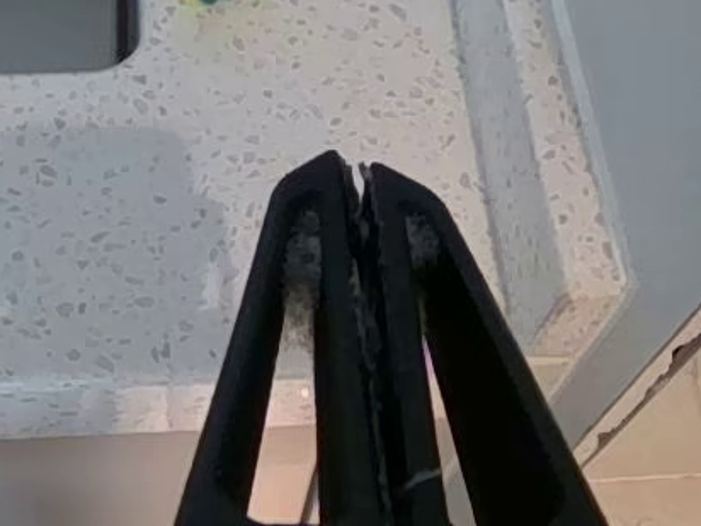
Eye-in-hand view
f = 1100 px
sensor-to-point at (48,329) distance = 0.297 m
est. distance the point at (216,285) to the point at (48,329) = 0.048 m
distance the point at (254,102) to the point at (400,94) = 0.047 m
